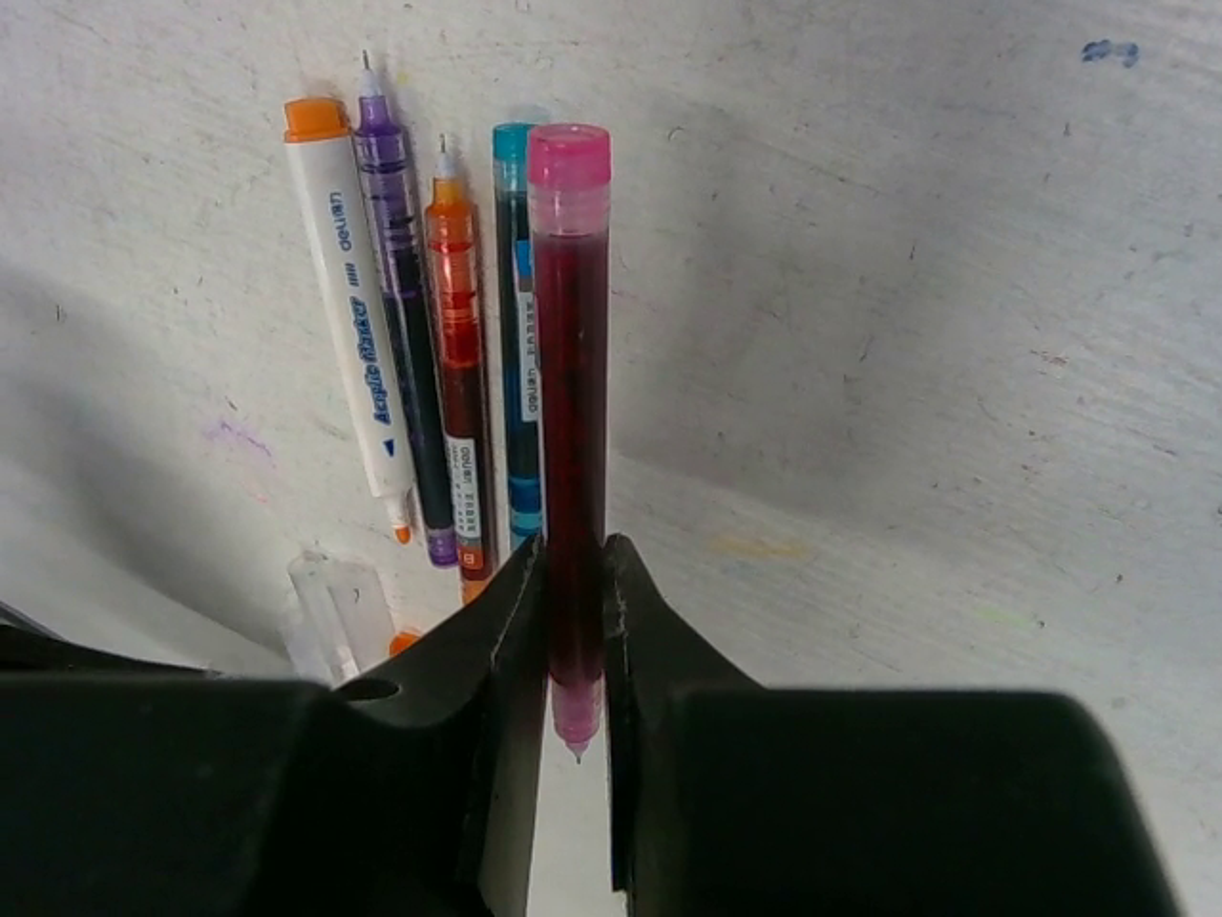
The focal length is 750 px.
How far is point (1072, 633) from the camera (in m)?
0.149
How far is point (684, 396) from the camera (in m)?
0.156
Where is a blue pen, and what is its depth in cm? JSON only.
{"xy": [520, 342], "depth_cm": 16.1}
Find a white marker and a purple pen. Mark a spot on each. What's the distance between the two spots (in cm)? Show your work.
White marker: at (316, 138), depth ≈ 14.9 cm
Purple pen: at (388, 180), depth ≈ 15.1 cm
Offset across the image ≈ 1.6 cm
Depth offset = 15.1 - 14.9 = 0.2 cm
Total distance = sqrt(offset across the image^2 + depth offset^2) = sqrt(1.6^2 + 0.2^2) = 1.6 cm
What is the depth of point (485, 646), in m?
0.092
